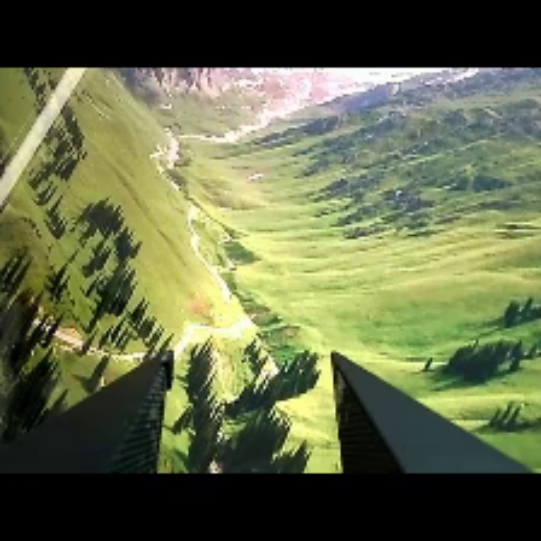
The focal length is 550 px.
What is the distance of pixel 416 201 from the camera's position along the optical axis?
53.5cm

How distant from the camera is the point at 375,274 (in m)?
0.520

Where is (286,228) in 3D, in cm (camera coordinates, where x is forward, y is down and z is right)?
(56.0, -7.3, 5.1)

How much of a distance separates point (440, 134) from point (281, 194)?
6.69 inches

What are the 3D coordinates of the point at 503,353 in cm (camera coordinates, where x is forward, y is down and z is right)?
(46.6, 4.5, 22.5)

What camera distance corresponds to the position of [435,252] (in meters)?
0.515

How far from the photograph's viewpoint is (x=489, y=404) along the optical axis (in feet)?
1.480

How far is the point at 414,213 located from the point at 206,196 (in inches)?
8.38

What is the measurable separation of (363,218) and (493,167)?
0.428 ft

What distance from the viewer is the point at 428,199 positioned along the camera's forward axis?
20.99 inches

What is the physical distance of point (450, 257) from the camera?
1.673 ft

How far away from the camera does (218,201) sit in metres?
0.586

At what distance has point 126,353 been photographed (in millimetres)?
547

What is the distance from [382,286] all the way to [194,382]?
0.196 meters

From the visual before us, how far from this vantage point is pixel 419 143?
56.0 centimetres

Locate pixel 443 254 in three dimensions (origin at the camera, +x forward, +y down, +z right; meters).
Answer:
(0.512, -0.042, 0.192)

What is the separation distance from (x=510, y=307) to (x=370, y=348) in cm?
12.5
